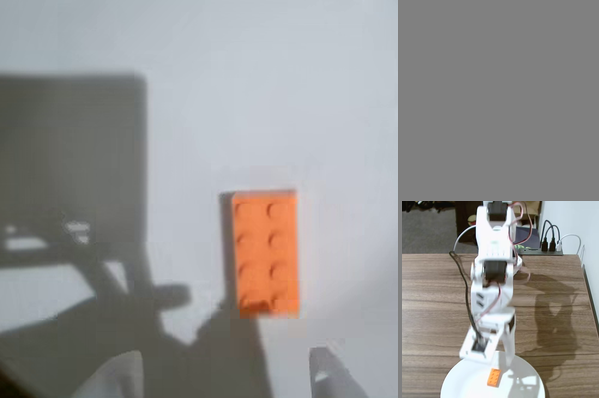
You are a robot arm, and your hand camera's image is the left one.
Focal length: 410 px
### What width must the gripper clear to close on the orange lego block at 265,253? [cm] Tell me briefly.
My estimate is 1.8 centimetres.

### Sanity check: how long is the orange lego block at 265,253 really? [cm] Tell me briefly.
3.5 centimetres or so.

